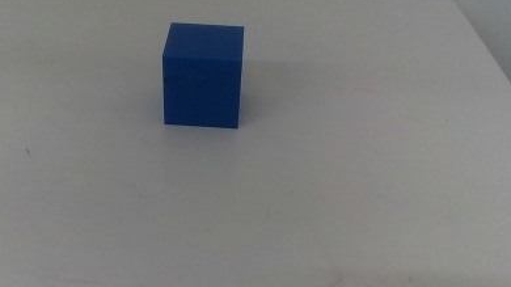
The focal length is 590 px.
In reality, the blue cube at x=203, y=49 is 50 mm wide.
Along the camera's viewing axis, the blue cube at x=203, y=49 is 390 mm out.
The span of the blue cube at x=203, y=49 along its longest direction is 71 mm.
